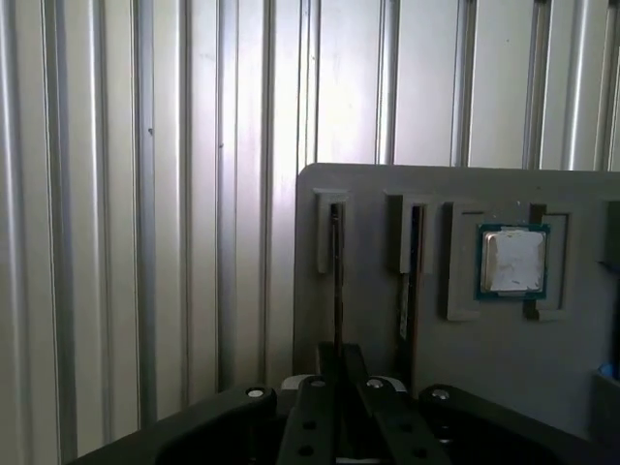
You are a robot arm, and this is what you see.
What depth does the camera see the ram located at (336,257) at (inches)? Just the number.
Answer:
6.9
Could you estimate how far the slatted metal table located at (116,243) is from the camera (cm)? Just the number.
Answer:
18.6
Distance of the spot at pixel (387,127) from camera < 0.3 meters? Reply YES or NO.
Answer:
YES
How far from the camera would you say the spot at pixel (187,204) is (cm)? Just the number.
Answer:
18.6
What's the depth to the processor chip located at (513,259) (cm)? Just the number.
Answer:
18.0
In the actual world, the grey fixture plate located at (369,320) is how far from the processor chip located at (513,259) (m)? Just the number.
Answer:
0.074
